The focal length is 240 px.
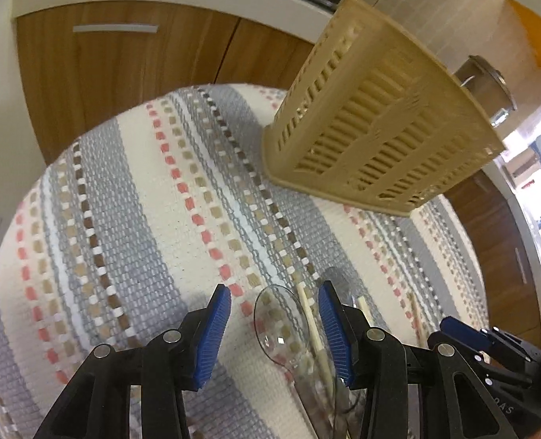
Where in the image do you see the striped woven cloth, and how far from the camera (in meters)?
(126, 205), 0.137 meters

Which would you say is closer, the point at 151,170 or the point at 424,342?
the point at 151,170

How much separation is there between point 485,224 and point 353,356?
3.469 feet

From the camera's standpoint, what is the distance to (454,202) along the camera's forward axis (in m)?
0.664

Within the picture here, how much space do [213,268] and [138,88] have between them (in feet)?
1.148

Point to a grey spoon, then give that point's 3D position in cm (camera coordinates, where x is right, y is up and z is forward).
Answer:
(338, 434), at (4.6, -14.8, 11.5)

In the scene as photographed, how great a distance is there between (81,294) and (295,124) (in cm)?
17.0

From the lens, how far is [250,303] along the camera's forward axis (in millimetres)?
141

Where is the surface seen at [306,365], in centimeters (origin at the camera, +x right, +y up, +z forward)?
(2.2, -9.3, 13.5)

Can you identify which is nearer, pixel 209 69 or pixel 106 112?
pixel 209 69

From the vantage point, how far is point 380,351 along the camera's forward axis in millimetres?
63

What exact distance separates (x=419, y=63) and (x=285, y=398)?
0.204m

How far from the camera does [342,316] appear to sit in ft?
0.280

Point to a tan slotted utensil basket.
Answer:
(379, 125)

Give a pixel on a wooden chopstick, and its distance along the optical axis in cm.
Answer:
(314, 331), 14.8 cm

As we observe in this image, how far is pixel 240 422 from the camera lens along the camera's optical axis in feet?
0.339

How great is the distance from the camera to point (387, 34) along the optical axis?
0.080 m

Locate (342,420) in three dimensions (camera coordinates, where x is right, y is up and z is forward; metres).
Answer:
(0.049, -0.140, 0.121)

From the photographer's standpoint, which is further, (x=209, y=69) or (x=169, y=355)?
(x=209, y=69)

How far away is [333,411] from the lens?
124 mm

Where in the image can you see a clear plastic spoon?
(280, 331)

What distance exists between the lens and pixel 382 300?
18.3cm
